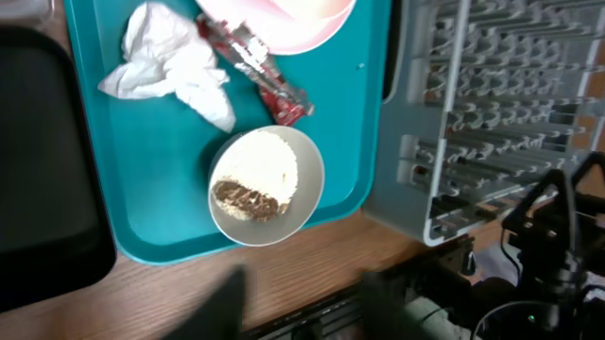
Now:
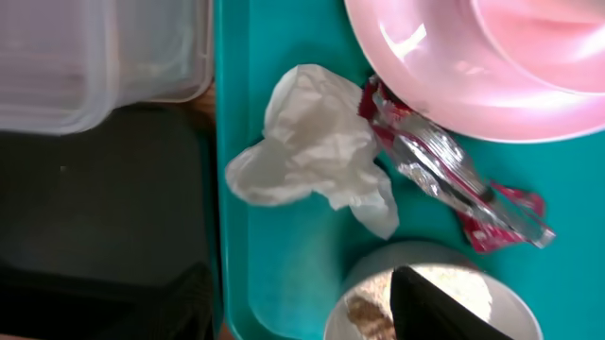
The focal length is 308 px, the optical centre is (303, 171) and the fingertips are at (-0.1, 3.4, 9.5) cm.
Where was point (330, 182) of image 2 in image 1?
[189, 80]
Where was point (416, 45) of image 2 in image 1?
out of view
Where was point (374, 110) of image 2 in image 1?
[211, 31]
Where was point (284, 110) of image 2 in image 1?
[146, 33]
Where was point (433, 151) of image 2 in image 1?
[251, 52]
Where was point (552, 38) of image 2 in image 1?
out of view
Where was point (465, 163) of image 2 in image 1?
[269, 59]
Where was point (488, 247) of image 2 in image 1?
[286, 123]
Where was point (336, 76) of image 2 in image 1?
[176, 13]
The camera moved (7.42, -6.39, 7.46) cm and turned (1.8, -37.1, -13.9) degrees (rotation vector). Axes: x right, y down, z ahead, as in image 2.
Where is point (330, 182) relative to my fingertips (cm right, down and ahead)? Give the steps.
In image 1: (189, 80)
Lens distortion: small
Corrected for the turn = (189, 80) rotated by (-1.8, 37.1, 13.9) degrees = (418, 91)
Shift in y = 91 − 182 = -91 px
Pixels from centre = 91 − 171 = -80 px
Depth = (focal length × move down − pixels from centre × move ahead) ÷ shift = (308 × (-6.39) − (-80) × 7.46) ÷ (-91) = (-1968.12 − (-596.8)) ÷ (-91) = -1371.32 ÷ (-91) = 15.1 cm
Right of the camera = (x − centre x) × depth ÷ focal length = (330 − 303) × 15.1 ÷ 308 = 1.3 cm
Down from the camera = (y − centre y) × depth ÷ focal length = (182 − 171) × 15.1 ÷ 308 = 0.5 cm
Offset = (right, down, depth) − fingertips = (1.3, 0.5, 15.1) − (-0.1, 3.4, 9.5) = (1.4, -2.9, 5.6) cm
Would the fingertips close on that exact spot? no
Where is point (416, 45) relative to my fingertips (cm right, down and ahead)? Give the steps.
In image 1: out of view, so can't triangulate
Depth ≈ 16.4 cm
Right of the camera = (x − centre x) × depth ÷ focal length = (416 − 303) × 16.4 ÷ 308 = 6.0 cm
Down from the camera = (y − centre y) × depth ÷ focal length = (45 − 171) × 16.4 ÷ 308 = -6.7 cm
Offset = (right, down, depth) − fingertips = (6.0, -6.7, 16.4) − (-0.1, 3.4, 9.5) = (6.1, -10.1, 6.9) cm
Would the fingertips close on that exact spot? no
